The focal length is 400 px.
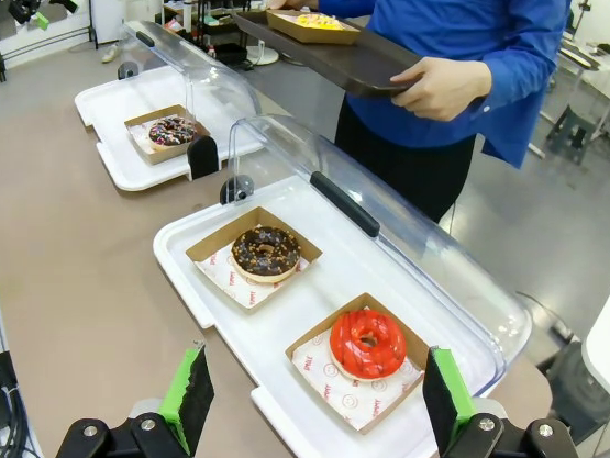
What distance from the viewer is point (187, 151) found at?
0.71 metres

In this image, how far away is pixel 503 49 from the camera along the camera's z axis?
0.54 metres

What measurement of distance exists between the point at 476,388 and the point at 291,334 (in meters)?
0.25

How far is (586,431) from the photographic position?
916 millimetres

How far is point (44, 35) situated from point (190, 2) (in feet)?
5.96

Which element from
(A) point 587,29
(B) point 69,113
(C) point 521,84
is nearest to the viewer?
(C) point 521,84

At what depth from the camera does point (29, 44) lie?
10.075 ft

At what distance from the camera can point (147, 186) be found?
2.039 ft

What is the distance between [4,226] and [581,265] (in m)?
2.66

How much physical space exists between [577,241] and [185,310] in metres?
2.55

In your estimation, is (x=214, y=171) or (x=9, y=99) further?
(x=9, y=99)

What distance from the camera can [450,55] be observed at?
0.62m

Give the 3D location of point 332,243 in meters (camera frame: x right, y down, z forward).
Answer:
(0.041, 0.021, 0.599)

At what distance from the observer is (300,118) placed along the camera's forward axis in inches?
103.99

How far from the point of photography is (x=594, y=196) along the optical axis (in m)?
2.60

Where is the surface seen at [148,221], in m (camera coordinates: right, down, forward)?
(-0.247, -0.014, 0.598)

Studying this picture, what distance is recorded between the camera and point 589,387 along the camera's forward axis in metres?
0.98

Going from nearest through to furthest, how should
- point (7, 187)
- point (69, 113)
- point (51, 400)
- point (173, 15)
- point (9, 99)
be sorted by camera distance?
point (51, 400) < point (7, 187) < point (69, 113) < point (9, 99) < point (173, 15)

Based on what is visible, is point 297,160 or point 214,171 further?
point 214,171

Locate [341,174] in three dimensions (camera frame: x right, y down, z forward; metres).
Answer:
(0.039, -0.059, 0.420)

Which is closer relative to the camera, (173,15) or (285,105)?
(285,105)

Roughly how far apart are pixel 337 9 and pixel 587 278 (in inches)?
83.52

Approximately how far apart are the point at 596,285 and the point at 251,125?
2.33 metres
